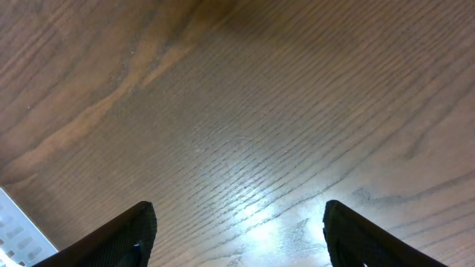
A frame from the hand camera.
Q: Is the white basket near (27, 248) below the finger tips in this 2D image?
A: yes
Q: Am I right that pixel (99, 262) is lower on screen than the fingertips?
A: yes
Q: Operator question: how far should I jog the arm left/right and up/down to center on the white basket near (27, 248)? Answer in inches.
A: left 8.6 inches; down 5.6 inches
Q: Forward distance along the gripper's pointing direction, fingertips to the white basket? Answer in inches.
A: approx. 4.1 inches
